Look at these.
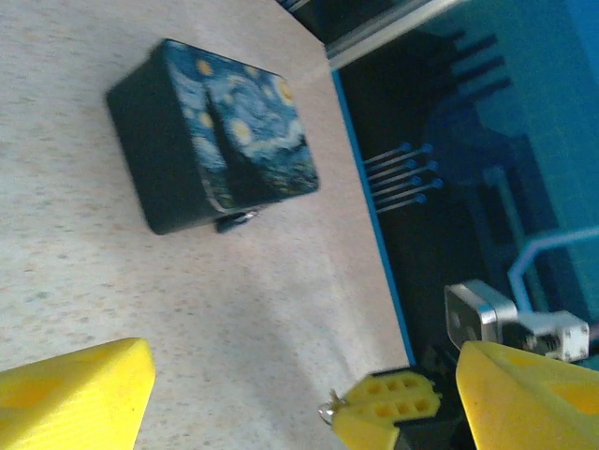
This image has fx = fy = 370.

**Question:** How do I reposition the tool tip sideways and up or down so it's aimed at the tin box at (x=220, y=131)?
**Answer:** 6.4 cm left, 1.1 cm up

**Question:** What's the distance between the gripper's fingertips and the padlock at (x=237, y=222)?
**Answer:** 25.7 cm

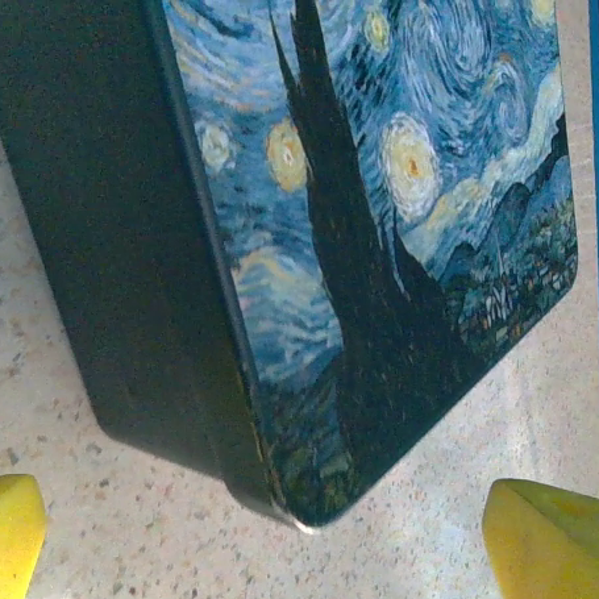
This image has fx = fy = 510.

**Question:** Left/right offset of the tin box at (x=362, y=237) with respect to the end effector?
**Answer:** 2.0 cm right

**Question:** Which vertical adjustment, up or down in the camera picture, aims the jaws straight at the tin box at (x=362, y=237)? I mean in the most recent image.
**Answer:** Up

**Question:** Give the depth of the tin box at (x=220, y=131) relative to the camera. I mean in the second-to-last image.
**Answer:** 27.3 cm

